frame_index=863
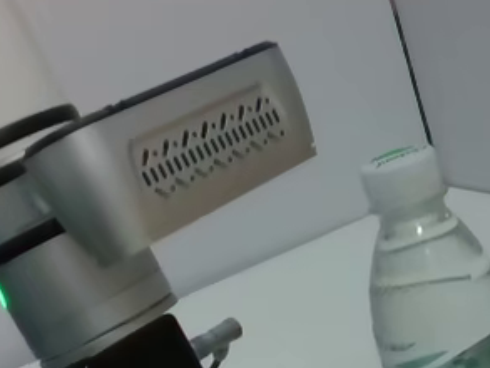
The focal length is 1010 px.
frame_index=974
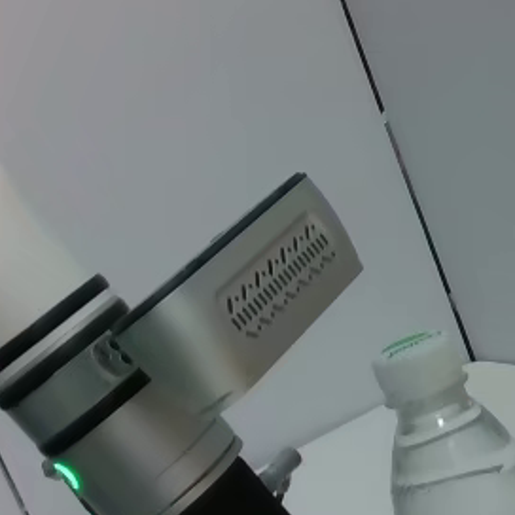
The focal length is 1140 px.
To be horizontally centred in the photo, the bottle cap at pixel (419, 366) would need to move left.
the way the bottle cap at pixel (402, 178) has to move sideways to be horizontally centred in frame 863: left.
